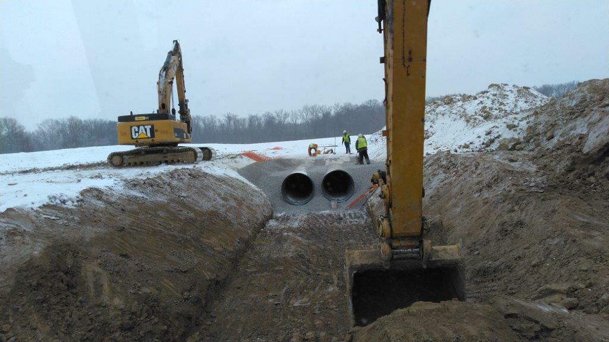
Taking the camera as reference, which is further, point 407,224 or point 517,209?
point 517,209

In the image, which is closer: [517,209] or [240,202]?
[517,209]

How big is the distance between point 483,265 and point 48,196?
21.0ft

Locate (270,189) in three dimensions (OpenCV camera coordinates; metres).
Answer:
(-1.17, 0.65, 12.91)

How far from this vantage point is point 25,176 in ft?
40.3

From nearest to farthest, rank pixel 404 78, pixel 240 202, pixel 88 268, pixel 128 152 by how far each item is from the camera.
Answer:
pixel 404 78
pixel 88 268
pixel 240 202
pixel 128 152

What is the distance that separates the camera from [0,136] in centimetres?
3103

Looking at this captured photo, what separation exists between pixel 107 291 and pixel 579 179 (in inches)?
280

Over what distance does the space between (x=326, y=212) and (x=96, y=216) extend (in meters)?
6.75

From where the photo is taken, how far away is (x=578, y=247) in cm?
441

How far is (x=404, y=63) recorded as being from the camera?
3.52m

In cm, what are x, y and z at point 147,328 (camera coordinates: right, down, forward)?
(-176, 176, 416)

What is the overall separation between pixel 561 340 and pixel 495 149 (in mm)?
8464

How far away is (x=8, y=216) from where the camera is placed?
465 centimetres

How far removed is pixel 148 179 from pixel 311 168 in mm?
7859

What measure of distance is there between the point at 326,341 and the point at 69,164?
73.2 ft

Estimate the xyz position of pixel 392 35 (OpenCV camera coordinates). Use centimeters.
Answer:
(83, -128, 350)

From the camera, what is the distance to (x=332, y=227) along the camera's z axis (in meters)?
9.44

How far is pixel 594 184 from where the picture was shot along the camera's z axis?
5.86 metres

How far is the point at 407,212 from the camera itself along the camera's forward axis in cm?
386

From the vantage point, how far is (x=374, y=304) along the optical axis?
175 inches

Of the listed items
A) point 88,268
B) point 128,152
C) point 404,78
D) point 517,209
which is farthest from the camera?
point 128,152
